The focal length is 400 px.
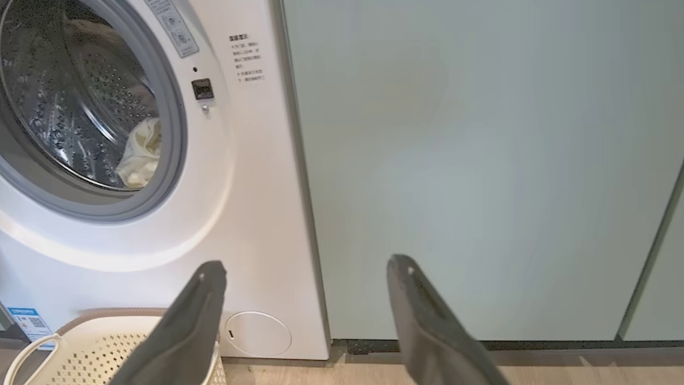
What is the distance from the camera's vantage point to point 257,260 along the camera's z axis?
21.27 inches

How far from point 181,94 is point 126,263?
292 millimetres

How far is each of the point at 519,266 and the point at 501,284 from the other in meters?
0.04

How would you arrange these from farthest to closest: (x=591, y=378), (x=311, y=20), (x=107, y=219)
(x=591, y=378) → (x=107, y=219) → (x=311, y=20)

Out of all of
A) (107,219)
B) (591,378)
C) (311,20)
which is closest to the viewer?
(311,20)

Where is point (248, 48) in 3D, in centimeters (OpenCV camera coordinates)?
(-9.6, -14.6, 40.4)

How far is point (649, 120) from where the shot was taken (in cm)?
43.0

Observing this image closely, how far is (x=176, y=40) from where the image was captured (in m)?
0.42

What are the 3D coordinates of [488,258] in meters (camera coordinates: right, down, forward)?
(0.187, 0.085, 0.520)

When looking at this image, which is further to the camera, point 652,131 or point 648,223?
point 648,223

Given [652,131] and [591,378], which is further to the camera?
[591,378]

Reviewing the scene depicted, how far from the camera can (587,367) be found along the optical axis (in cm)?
64.1

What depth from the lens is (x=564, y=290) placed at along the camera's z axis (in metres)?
0.54

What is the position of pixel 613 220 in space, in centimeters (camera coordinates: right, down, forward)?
(31.9, 3.4, 48.8)

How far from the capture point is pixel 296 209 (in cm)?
49.5

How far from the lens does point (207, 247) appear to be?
0.54 m

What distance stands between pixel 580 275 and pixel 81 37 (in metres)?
0.91

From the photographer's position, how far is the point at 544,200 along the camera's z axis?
47.8 centimetres

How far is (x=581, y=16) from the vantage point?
38.7cm

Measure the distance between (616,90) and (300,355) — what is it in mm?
549

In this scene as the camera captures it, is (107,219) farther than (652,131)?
Yes

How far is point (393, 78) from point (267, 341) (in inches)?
17.71

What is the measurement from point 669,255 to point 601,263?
7.8cm
